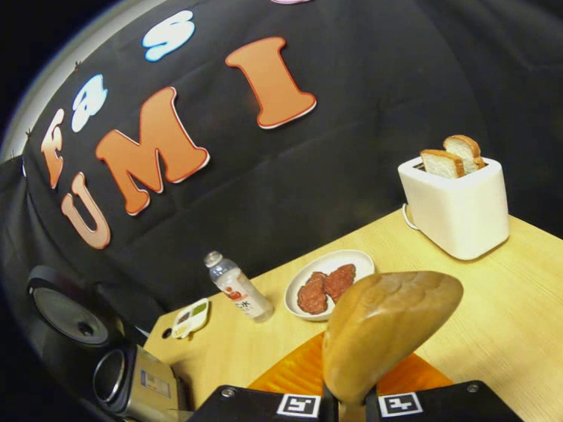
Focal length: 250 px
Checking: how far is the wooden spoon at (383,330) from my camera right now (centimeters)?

Around 6.1 cm.

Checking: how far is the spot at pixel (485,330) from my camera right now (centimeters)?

Around 18.0 cm.

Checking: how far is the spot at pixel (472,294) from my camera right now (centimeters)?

Around 24.3 cm.

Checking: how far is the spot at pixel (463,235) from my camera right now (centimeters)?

Around 27.9 cm.

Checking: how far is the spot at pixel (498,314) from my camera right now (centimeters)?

Around 18.4 cm.

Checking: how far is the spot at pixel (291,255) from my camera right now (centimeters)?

Around 70.7 cm.

